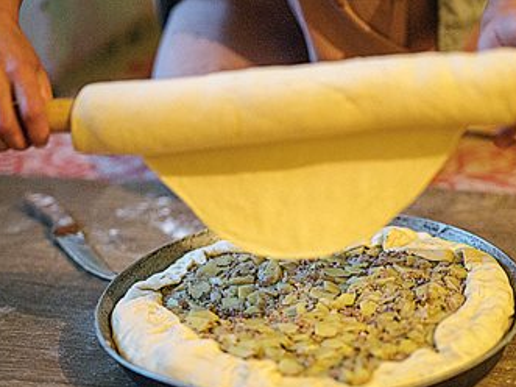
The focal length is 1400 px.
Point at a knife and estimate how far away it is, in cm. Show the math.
Position in the image: (67, 234)
Opposite edges: (30, 194), (109, 280)
Span in the image = √((109 − 30)² + (280 − 194)²) = 117 px
Actual span ≈ 12.4 cm
Distance = focal length × actual span / span in the image = 1400 × 12.4 / 117 = 148.4 cm
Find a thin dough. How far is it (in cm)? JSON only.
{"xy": [306, 141], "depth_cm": 110.6}
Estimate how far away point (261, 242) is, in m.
1.13
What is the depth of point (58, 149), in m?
1.86
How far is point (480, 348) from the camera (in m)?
1.09
